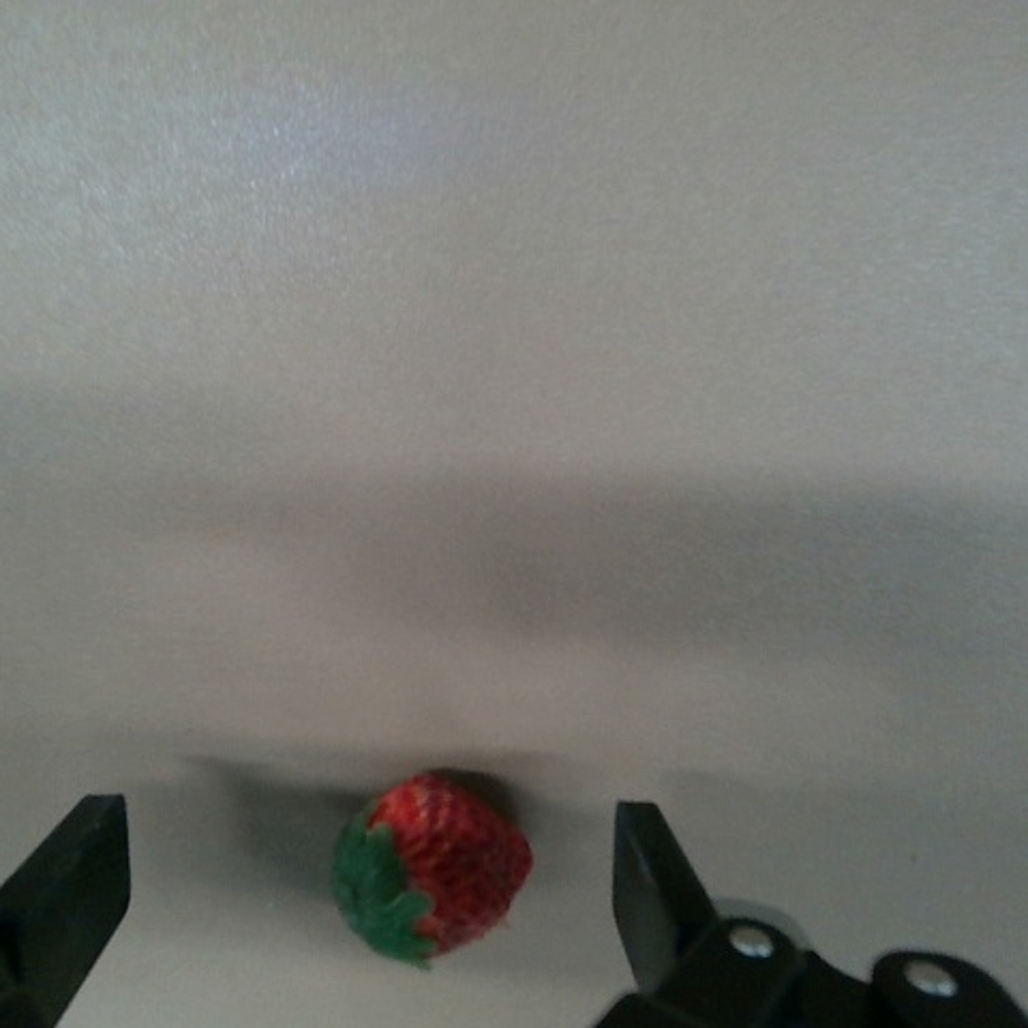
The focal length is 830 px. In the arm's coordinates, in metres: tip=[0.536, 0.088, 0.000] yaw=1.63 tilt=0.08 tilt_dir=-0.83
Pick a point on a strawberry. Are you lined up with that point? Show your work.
Strawberry: at (431, 866)
Going straight down, the gripper lands at: (379, 819)
Error right in the image: about 0.011 m
Error up in the image: about 0.000 m
Image right, in the arm's axes = (cos(yaw), sin(yaw)) = (cos(1.63), sin(1.63)) = (-0.059, 0.998)
Image up, in the arm's axes = (-sin(yaw), cos(yaw)) = (-0.998, -0.059)
Move = error right * image right + error up * image up = 0.011 * (-0.059, 0.998) + 0.000 * (-0.998, -0.059) = (-0.001, 0.011) m
Goal = tip + move = (0.536, 0.088) + (-0.001, 0.011) = (0.535, 0.099) m
Length of the move = sqrt((-0.001)^2 + 0.011^2) = 0.011 m
Lined up (within 0.02 m)? 0.011 < 0.02, so yes
